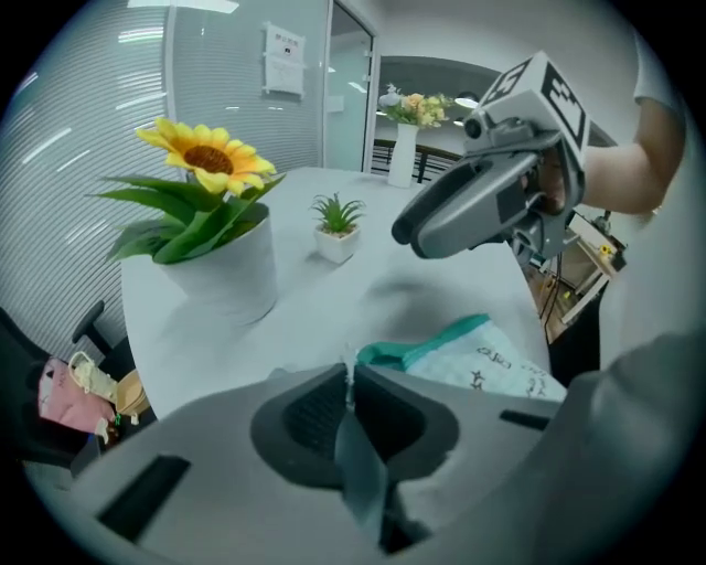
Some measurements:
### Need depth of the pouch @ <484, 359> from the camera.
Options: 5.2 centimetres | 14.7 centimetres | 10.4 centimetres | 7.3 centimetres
10.4 centimetres

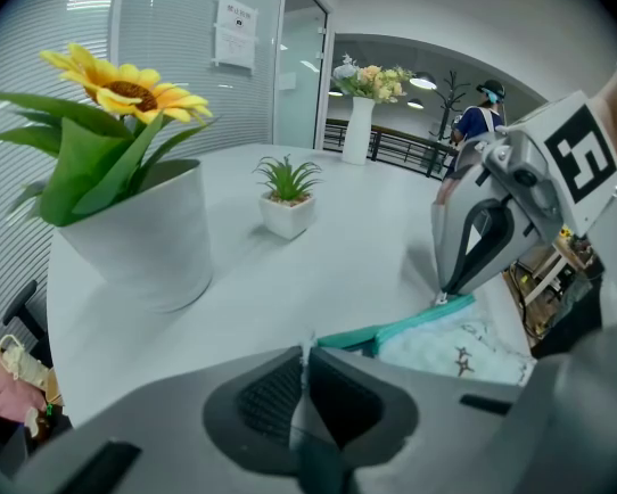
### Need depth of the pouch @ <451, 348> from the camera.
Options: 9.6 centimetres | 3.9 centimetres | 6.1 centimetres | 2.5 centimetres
9.6 centimetres

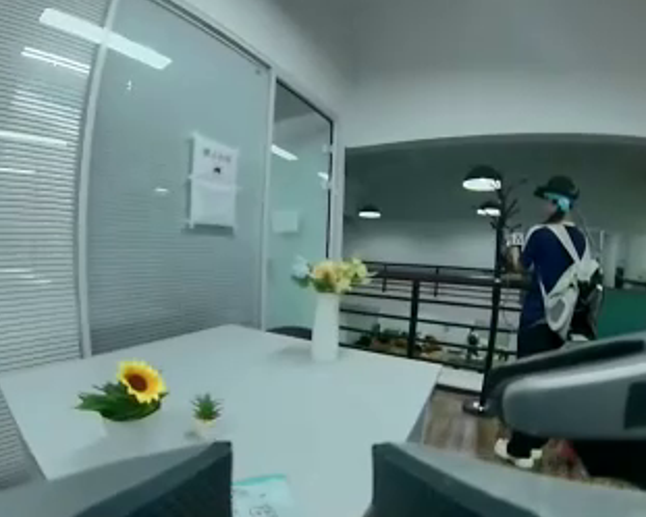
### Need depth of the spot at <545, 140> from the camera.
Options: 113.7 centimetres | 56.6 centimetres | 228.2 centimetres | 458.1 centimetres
228.2 centimetres

